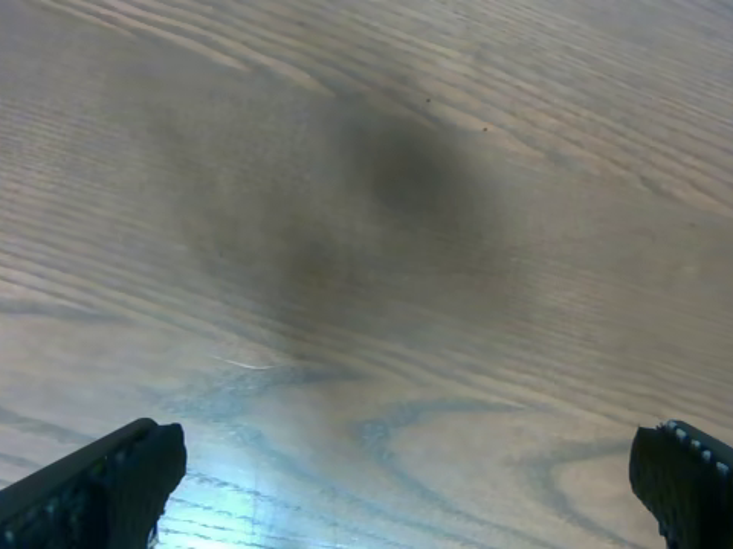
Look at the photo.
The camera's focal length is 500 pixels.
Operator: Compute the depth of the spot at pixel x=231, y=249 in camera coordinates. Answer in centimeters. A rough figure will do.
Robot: The z-distance from the camera to the spot at pixel x=231, y=249 is 32 centimeters.
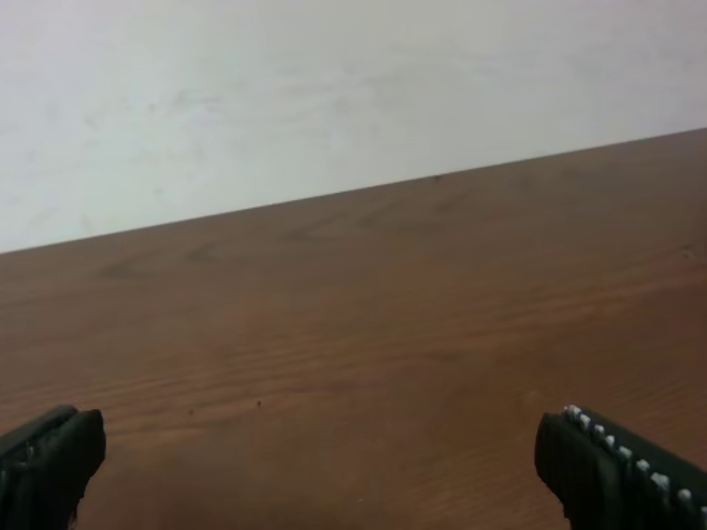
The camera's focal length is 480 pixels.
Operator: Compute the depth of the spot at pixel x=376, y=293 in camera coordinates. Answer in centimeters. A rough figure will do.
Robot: The z-distance from the camera to the spot at pixel x=376, y=293 is 45 centimeters.
